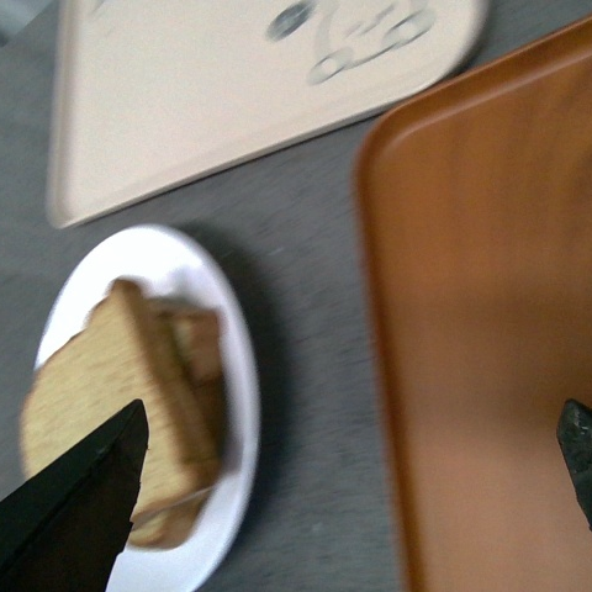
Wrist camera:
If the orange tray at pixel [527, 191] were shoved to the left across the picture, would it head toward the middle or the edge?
The middle
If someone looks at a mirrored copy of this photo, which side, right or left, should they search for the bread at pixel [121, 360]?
Right
